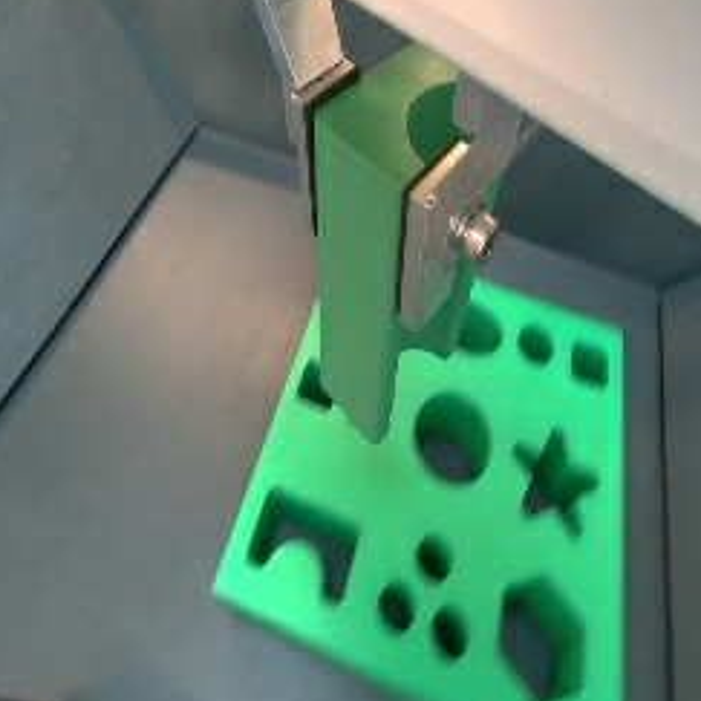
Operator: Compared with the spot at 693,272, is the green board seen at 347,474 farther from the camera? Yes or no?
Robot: No
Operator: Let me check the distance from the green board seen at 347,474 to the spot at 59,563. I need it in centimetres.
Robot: 21.1 centimetres
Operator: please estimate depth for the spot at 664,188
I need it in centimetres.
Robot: 6.4 centimetres
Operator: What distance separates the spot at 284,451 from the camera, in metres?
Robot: 0.299 metres
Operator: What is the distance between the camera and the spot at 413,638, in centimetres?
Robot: 25.3 centimetres
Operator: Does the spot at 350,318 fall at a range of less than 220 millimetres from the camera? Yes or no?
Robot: Yes
